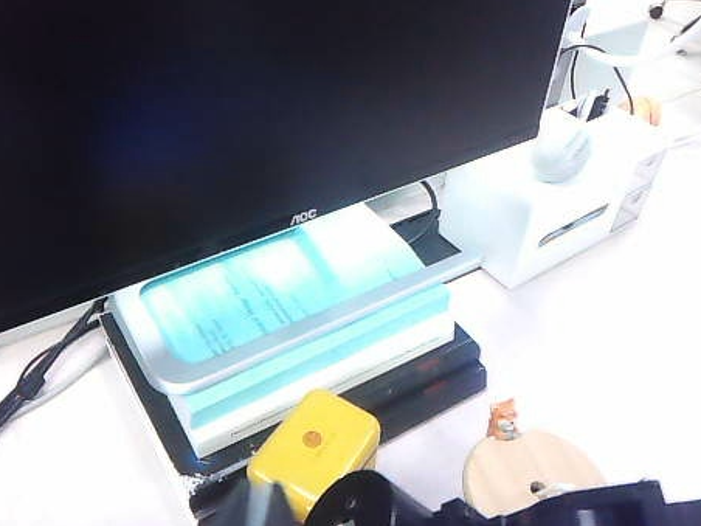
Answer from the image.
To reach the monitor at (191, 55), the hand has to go left.
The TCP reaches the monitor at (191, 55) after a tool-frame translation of 7.7 cm to the left, 4.4 cm down and 35.3 cm forward.
